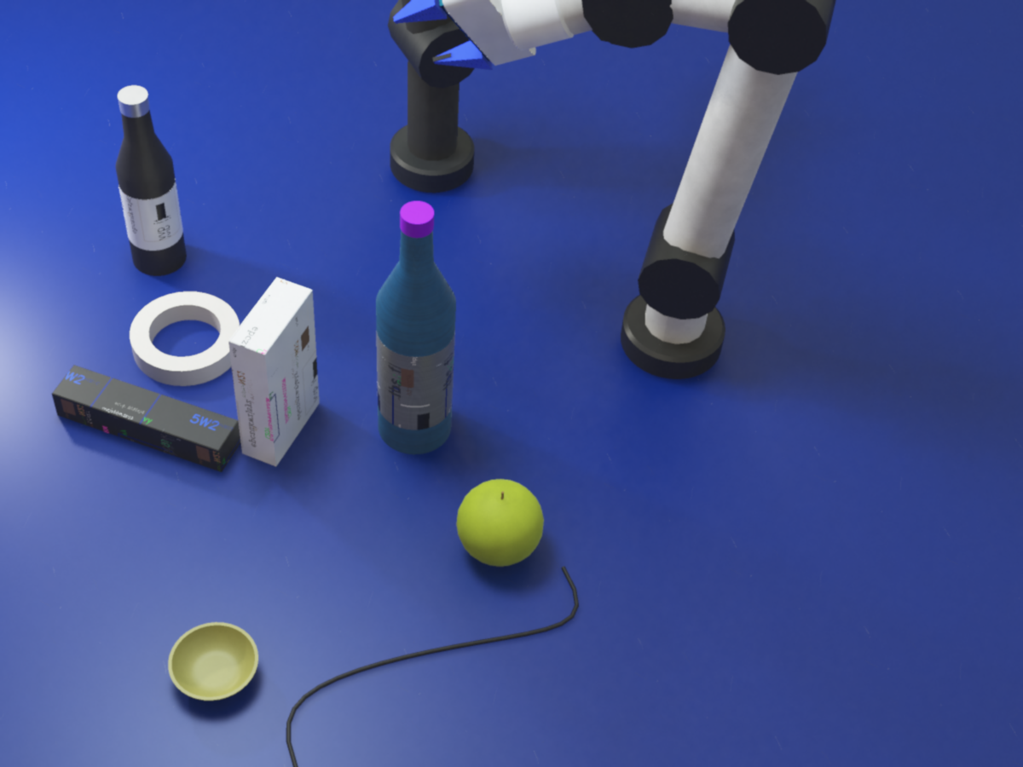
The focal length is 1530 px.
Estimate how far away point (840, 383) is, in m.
1.664
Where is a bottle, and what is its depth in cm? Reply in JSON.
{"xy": [415, 342], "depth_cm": 143.8}
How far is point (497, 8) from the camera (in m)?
1.408
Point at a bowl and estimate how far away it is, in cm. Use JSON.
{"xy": [213, 661], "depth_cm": 139.3}
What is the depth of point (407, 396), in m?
1.498
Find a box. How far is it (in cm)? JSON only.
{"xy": [275, 371], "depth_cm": 145.7}
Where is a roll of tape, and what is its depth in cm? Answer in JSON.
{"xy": [178, 312], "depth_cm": 165.9}
